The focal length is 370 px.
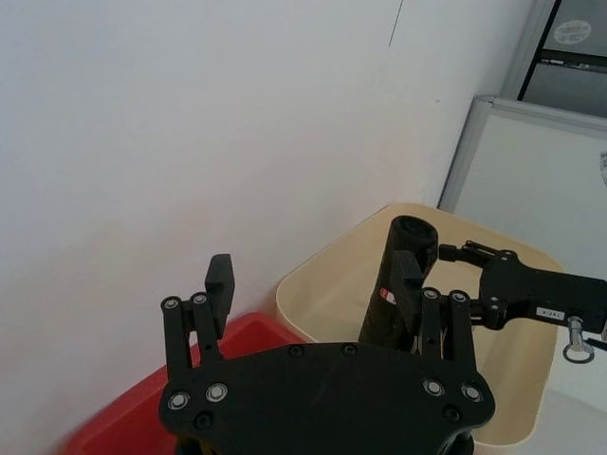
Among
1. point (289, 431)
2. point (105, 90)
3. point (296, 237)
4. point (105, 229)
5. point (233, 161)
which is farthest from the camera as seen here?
point (296, 237)

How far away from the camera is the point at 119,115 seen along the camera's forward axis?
7.49 inches

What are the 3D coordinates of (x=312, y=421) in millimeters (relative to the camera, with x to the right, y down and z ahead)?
(3, 49, 95)

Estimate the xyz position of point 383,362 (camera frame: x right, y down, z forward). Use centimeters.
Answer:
(2.4, 4.0, 11.1)

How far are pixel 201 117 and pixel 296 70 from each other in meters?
0.10

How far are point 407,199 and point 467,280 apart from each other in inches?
7.00

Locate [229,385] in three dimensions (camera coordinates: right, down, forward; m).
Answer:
(-0.021, 0.044, 0.105)

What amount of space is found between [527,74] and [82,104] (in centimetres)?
111.9

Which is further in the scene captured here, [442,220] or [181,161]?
[442,220]

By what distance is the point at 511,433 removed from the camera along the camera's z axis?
1.045 feet

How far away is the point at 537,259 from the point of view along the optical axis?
0.52 m

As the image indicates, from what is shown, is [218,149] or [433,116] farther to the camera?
[433,116]

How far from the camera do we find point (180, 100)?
217mm

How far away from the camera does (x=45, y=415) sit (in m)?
0.22

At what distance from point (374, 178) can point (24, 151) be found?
1.401 ft

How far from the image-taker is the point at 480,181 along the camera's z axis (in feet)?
2.81

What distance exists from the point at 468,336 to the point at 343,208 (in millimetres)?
353

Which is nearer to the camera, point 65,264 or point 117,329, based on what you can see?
point 65,264

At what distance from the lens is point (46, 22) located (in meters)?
0.15

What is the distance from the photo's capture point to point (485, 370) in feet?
1.51

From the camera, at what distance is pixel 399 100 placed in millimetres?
483

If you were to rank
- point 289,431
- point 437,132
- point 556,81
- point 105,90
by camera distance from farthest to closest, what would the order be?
point 556,81, point 437,132, point 105,90, point 289,431

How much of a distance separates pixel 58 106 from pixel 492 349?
53.3 cm
